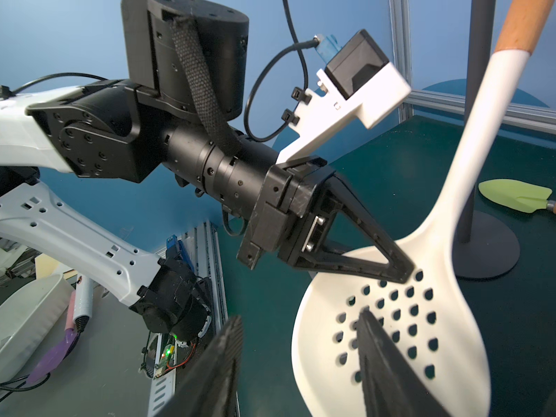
| the wooden handle at column 526, row 25 horizontal offset from tool tip | right: 11.9 cm |
| Cam-frame TCP up/down to face the wooden handle at column 526, row 25 | up |
